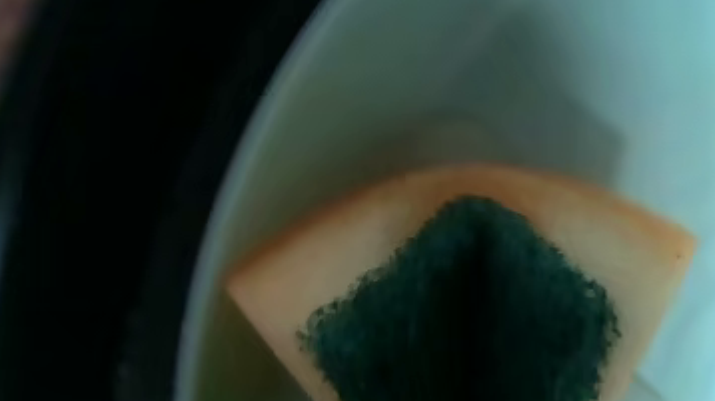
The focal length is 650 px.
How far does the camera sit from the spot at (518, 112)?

About 88 mm

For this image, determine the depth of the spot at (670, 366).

About 91 mm

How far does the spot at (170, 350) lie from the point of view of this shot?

About 91 mm

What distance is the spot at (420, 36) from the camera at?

About 87 mm

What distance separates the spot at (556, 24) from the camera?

About 85 mm

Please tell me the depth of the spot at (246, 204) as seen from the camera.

About 89 mm

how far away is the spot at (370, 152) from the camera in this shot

About 90 mm

